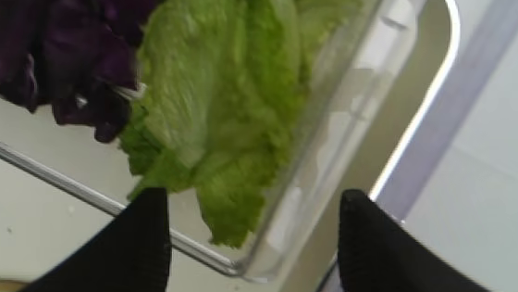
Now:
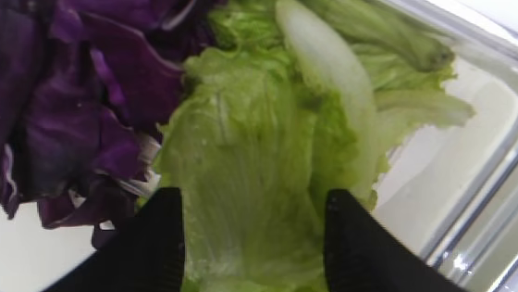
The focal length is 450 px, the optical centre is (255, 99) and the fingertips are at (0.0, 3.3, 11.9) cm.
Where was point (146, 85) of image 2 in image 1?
out of view
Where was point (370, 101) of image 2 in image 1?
out of view
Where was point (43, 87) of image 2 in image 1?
[56, 4]
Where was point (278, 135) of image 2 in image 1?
[228, 29]
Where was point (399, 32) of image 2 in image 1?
out of view
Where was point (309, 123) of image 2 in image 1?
[249, 20]
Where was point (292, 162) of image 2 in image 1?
[239, 51]
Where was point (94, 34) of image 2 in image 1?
out of view
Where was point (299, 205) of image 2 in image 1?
[245, 86]
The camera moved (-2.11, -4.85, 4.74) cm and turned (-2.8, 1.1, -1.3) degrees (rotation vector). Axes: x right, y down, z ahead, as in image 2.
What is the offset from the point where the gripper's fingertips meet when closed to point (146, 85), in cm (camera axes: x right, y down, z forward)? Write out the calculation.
In image 1: out of view, so can't triangulate
Estimated depth ≈ 13.6 cm
Right of the camera = (x - centre x) × depth / focal length = (146 - 255) × 13.6 / 450 = -3.3 cm
Down from the camera = (y - centre y) × depth / focal length = (85 - 99) × 13.6 / 450 = -0.4 cm
Offset = (right, down, depth) - fingertips = (-3.3, -0.4, 13.6) - (0.0, 3.3, 11.9) = (-3.3, -3.7, 1.7) cm
Is that point where the fingertips would close? no
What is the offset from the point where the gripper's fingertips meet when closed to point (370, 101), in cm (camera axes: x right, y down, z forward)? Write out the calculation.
In image 1: out of view, so can't triangulate
Estimated depth ≈ 13.1 cm
Right of the camera = (x - centre x) × depth / focal length = (370 - 255) × 13.1 / 450 = 3.3 cm
Down from the camera = (y - centre y) × depth / focal length = (101 - 99) × 13.1 / 450 = 0.1 cm
Offset = (right, down, depth) - fingertips = (3.3, 0.1, 13.1) - (0.0, 3.3, 11.9) = (3.3, -3.2, 1.2) cm
Is that point where the fingertips would close? no
